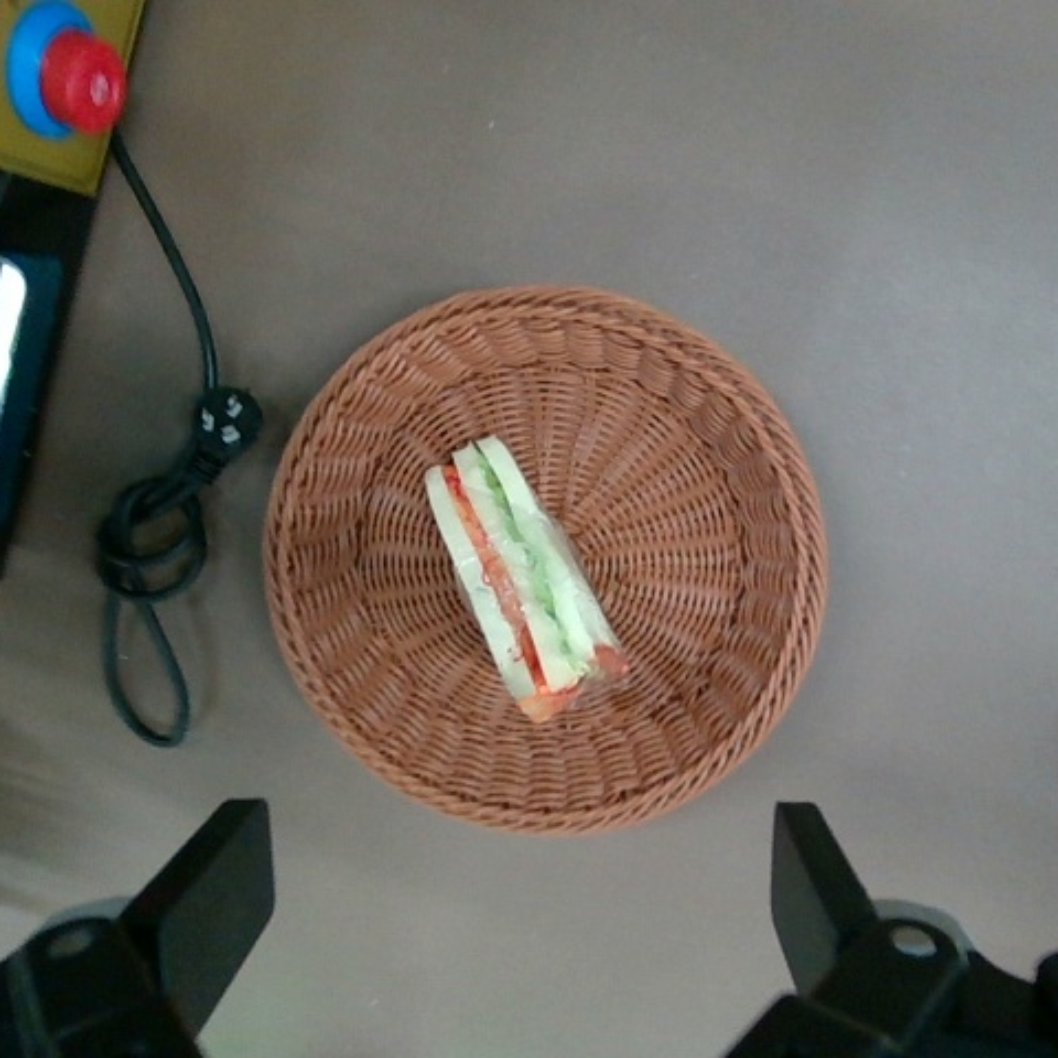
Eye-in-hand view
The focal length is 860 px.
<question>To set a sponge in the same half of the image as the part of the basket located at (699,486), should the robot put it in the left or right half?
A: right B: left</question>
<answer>A</answer>
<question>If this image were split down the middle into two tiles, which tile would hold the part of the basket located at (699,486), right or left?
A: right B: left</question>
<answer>A</answer>
